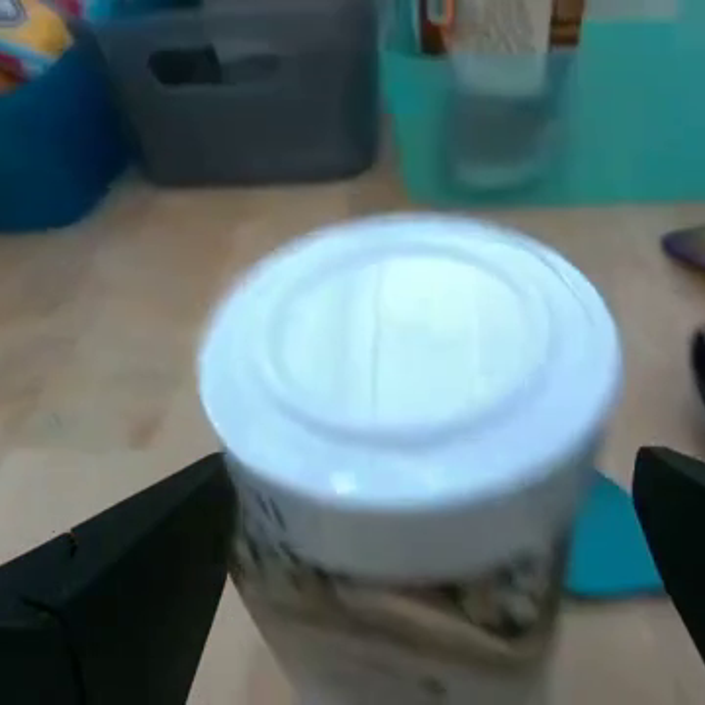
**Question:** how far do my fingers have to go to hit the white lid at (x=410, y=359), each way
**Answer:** 1 cm to the left / 3 cm up / 2 cm back

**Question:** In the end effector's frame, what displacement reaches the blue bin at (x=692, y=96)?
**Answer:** 11 cm to the right / 7 cm up / 16 cm forward

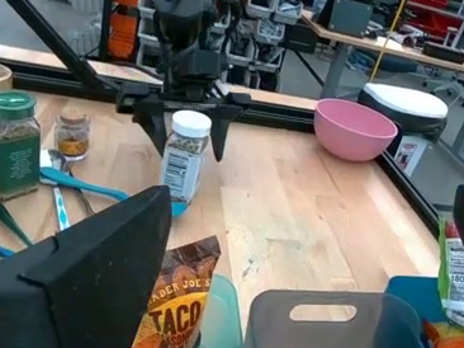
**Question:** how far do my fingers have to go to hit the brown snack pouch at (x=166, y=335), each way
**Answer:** 8 cm to the left / 17 cm down / 11 cm forward

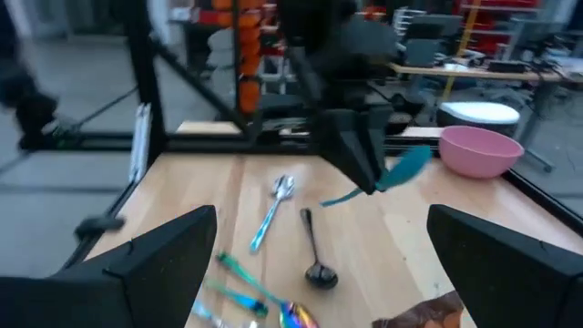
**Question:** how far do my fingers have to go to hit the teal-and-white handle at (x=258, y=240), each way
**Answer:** 6 cm to the left / 19 cm down / 26 cm forward

